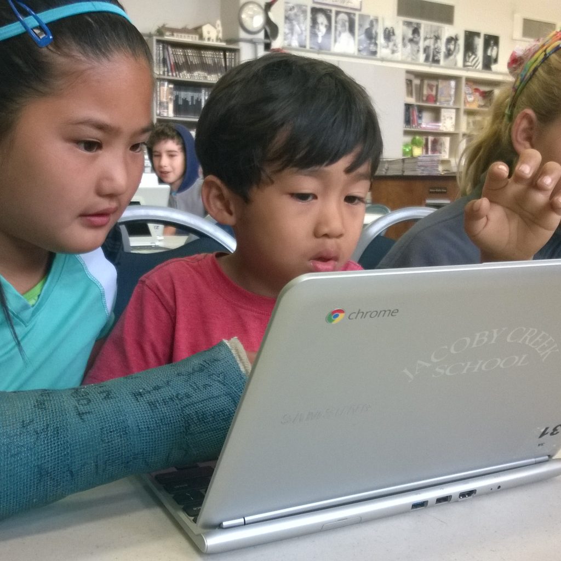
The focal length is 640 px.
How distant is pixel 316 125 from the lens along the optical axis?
811 millimetres

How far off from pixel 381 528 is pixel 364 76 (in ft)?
21.6

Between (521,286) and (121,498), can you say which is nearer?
(521,286)

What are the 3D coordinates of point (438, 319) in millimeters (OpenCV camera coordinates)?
(100, 24, 407)

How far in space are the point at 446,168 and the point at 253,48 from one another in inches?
102

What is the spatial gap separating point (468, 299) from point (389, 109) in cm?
671

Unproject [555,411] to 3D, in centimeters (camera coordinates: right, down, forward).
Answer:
(23, 11, 55)

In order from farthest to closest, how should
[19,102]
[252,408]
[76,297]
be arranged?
[76,297] > [19,102] > [252,408]

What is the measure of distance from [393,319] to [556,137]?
0.87m

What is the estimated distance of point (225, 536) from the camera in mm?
440

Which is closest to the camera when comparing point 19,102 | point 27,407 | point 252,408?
point 252,408

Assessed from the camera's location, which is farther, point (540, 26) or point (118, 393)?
point (540, 26)

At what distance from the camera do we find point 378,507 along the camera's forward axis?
50 centimetres

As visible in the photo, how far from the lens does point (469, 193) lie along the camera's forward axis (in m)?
1.29

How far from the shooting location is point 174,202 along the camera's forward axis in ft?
12.0

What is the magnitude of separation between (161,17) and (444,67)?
3.13 metres

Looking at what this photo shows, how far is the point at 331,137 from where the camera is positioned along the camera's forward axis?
0.81 meters

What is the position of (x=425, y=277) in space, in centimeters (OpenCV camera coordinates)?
(9, 0, 39)

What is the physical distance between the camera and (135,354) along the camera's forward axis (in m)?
0.88

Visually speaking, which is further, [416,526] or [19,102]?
[19,102]

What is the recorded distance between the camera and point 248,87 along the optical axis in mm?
854

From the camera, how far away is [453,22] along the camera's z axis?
7043mm

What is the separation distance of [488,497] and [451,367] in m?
0.18
